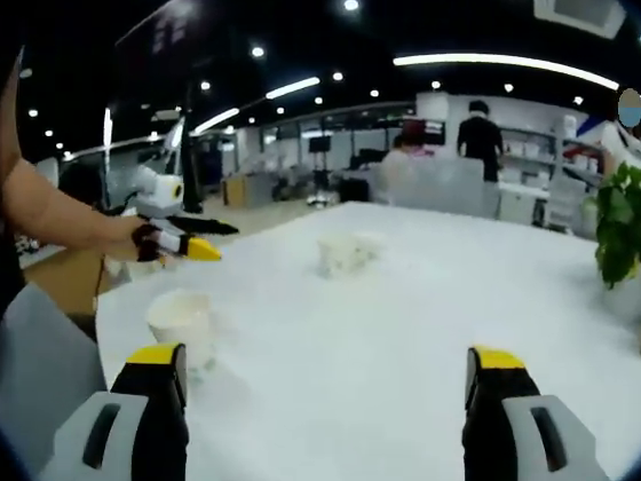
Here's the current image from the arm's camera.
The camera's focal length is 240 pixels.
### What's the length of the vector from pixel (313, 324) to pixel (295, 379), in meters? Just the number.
0.109

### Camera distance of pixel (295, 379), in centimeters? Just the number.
24.9

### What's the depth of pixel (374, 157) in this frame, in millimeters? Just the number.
4933

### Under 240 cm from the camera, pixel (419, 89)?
No.

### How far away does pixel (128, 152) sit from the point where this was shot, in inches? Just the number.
177.0

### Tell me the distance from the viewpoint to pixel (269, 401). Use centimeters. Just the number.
21.7

